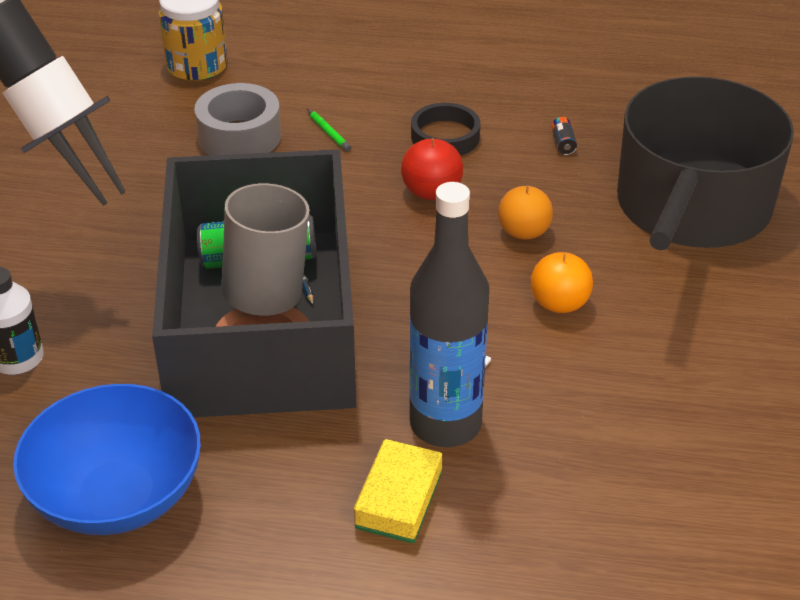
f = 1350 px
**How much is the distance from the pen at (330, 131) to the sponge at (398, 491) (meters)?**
That's roughly 0.64 m.

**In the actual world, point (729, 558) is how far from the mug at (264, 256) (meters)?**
Somewhere around 0.56 m.

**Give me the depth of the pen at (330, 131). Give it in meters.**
Depth: 1.79 m.

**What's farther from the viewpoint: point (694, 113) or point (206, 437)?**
It's point (694, 113).

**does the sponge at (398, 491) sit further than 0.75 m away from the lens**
Yes

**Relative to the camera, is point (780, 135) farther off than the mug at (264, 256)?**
Yes

